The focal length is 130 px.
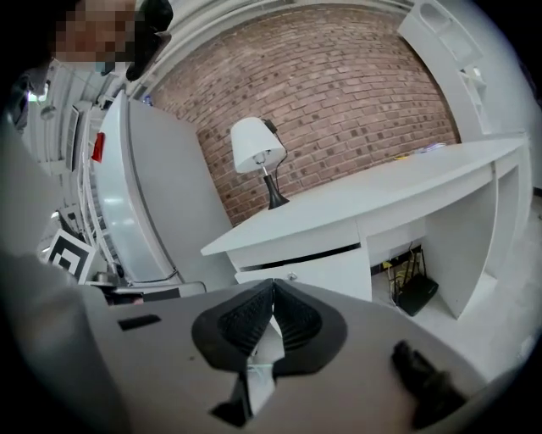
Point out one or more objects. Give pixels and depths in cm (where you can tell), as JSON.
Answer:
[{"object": "top drawer", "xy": [334, 269], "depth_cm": 23.5}, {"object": "black router", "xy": [418, 293]}, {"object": "small knob", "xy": [292, 276], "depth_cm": 25.4}, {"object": "white lamp", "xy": [257, 146], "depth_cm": 41.0}]

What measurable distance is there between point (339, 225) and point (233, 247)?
8.08 inches

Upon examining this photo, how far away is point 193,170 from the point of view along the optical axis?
25.88 inches

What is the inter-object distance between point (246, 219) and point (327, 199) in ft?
2.296

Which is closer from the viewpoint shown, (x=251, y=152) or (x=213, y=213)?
(x=251, y=152)

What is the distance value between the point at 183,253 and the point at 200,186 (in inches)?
15.92

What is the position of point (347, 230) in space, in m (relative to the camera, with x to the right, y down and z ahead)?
(0.141, 0.029, 0.226)

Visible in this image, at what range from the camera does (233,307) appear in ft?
0.198

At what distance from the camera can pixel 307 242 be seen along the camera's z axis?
0.835ft

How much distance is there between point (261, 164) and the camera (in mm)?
522

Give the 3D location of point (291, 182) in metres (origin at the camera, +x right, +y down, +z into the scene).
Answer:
(0.112, -0.204, 0.795)

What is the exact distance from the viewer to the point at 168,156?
49.0 centimetres

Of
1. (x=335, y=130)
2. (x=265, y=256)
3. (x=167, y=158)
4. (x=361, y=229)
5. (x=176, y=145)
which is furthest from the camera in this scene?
(x=335, y=130)

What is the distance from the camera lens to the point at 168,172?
48.1 cm

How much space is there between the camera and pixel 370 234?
21.8 centimetres

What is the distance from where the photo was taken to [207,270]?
0.528 metres

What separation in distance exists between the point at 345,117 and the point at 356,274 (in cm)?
88.7

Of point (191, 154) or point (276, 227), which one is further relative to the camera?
point (191, 154)
